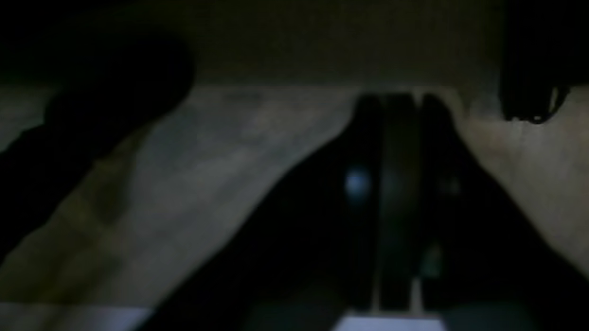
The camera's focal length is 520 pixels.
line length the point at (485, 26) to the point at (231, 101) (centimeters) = 35.8
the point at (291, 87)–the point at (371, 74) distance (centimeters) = 11.3
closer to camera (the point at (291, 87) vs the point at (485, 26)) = point at (485, 26)
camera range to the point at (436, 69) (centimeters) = 63.9
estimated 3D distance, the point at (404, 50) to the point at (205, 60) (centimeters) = 26.5
